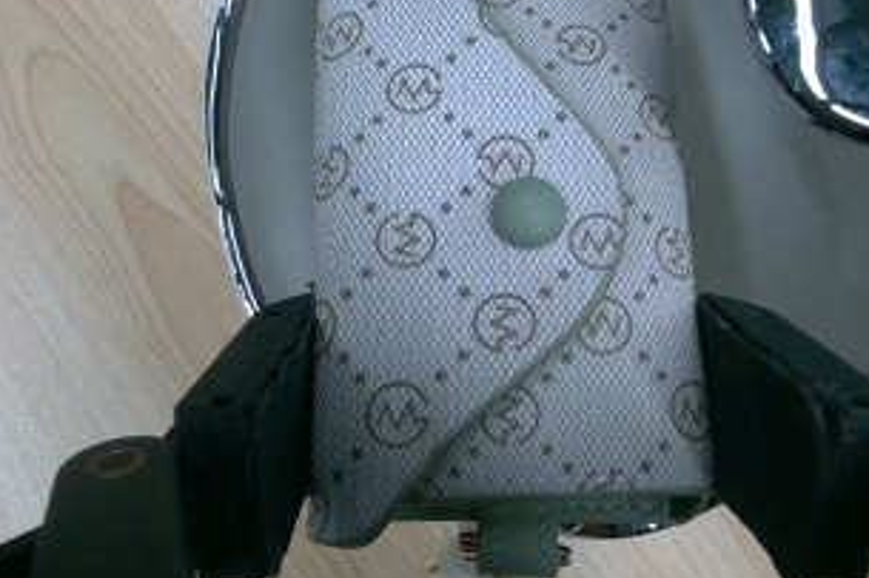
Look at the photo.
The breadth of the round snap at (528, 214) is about 0.010 meters.
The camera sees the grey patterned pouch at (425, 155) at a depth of 0.088 meters.
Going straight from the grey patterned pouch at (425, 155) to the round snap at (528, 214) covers 0.017 meters.
